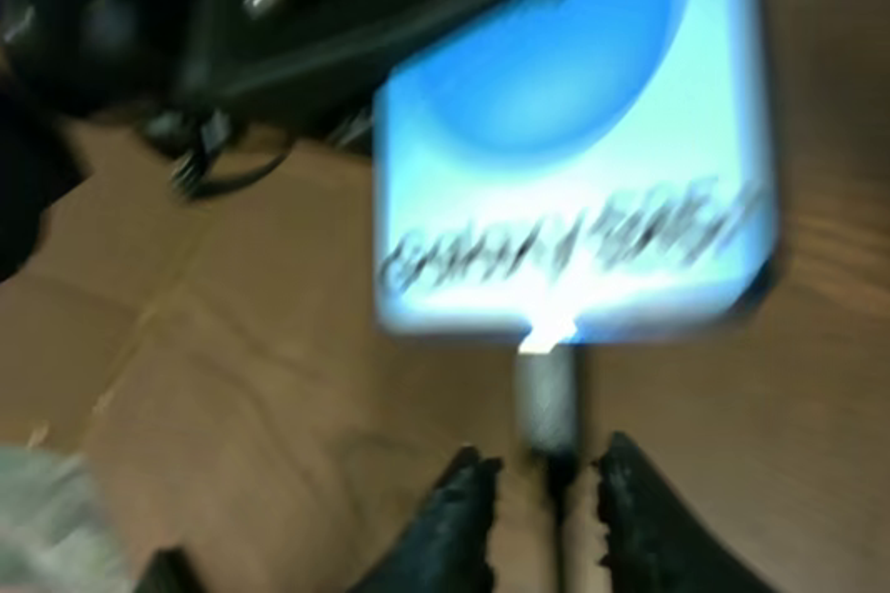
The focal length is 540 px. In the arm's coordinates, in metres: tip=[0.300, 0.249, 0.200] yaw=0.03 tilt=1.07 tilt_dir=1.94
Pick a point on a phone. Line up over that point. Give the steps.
Phone: pixel (577, 195)
Spot straight below the gripper: (764, 569)
Offset right in the image ≈ 0.022 m (as if seen from straight overhead; perspective puts the point's pixel left of the landing spot)
Offset up in the image ≈ 0.041 m
Image right, in the arm's axes = (cos(yaw), sin(yaw)) = (cos(0.03), sin(0.03)) = (1.000, 0.030)
Image up, in the arm's axes = (-sin(yaw), cos(yaw)) = (-0.030, 1.000)
Move = offset right · image right + offset up · image up = 0.022 · (1.000, 0.030) + 0.041 · (-0.030, 1.000) = (0.021, 0.042) m
New position = tip + move = (0.300, 0.249) + (0.021, 0.042) = (0.321, 0.291) m
Length of the move = √(0.021² + 0.042²) = 0.047 m
Already lined up (within 0.02 m)? 0.047 ≥ 0.02, so no
